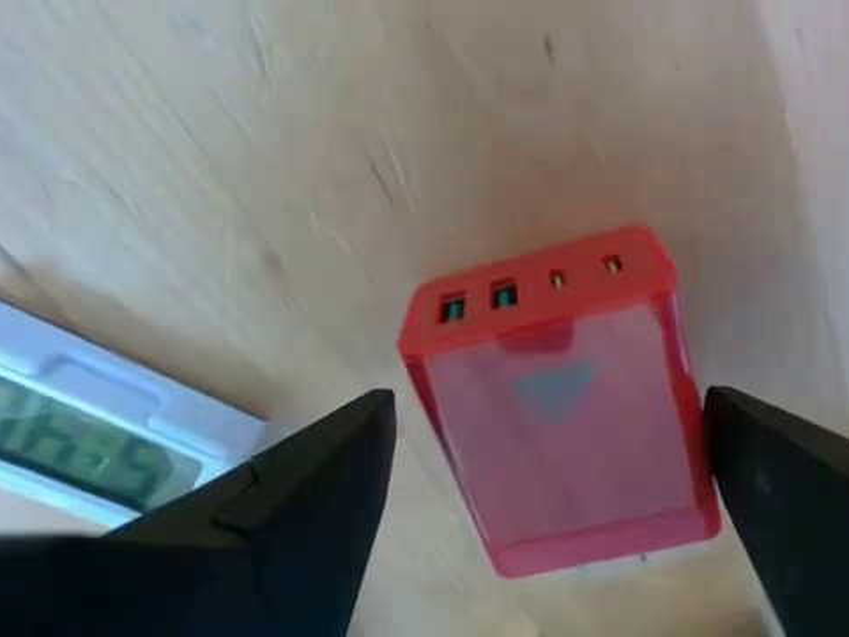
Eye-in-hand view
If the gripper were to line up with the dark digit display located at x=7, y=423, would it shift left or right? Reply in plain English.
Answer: To reach the dark digit display, the hand has to go left.
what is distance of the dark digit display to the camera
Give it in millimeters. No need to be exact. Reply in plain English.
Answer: From where the picture was taken, the dark digit display is about 114 millimetres away.
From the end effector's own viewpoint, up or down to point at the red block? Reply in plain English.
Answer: In this camera frame, the fingers aim at the red block once they move up.
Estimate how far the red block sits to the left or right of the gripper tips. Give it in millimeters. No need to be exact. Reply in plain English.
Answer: Relative to the jaws, the side-to-side position of the red block is 3 millimetres to the left.
